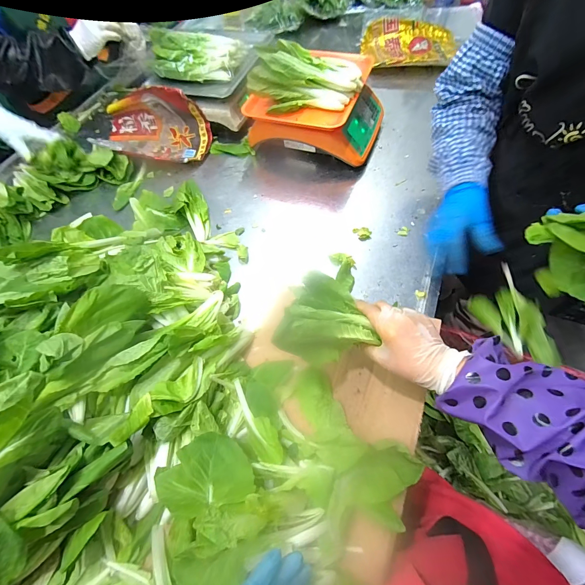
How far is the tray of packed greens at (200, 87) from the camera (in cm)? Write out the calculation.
Opposite edges: (147, 84), (268, 34)
Physical size ≈ 33.8 cm
Size in the image = sqrt((268 - 147)^2 + (84 - 34)^2) = 131 px
Focal length ≈ 310 px
Depth = focal length * physical size / size in the image = 310 * 33.8 / 131 = 80.0 cm
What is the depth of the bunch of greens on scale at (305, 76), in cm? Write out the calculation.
Opposite edges: (247, 77), (361, 77)
Physical size ≈ 24.3 cm
Size in the image = 361 - 247 = 114 px
Depth = focal length * physical size / size in the image = 310 * 24.3 / 114 = 66.1 cm
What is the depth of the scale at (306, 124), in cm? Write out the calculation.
Opposite edges: (240, 109), (383, 109)
Physical size ≈ 35.3 cm
Size in the image = 383 - 240 = 143 px
Depth = focal length * physical size / size in the image = 310 * 35.3 / 143 = 76.5 cm
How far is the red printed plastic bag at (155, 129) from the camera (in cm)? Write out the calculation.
Opposite edges: (83, 124), (209, 150)
Physical size ≈ 32.3 cm
Size in the image = sqrt((209 - 83)^2 + (150 - 124)^2) = 129 px
Depth = focal length * physical size / size in the image = 310 * 32.3 / 129 = 77.6 cm
